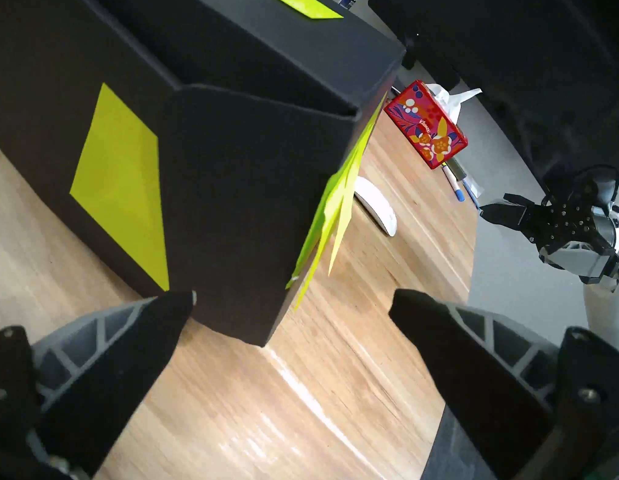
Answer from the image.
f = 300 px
[request] What's the length of the vector from point (419, 299) to point (471, 23), in meters? Tell me briefly.
[reply] Around 1.184 metres, point to point.
[request] point (86, 344) or point (400, 443) nearer to camera
Tell me briefly.
[reply] Point (86, 344).
[request] Depth comparison between point (419, 299) and point (471, 23): which is farther? Answer in a sentence.
[reply] The more distant is point (471, 23).
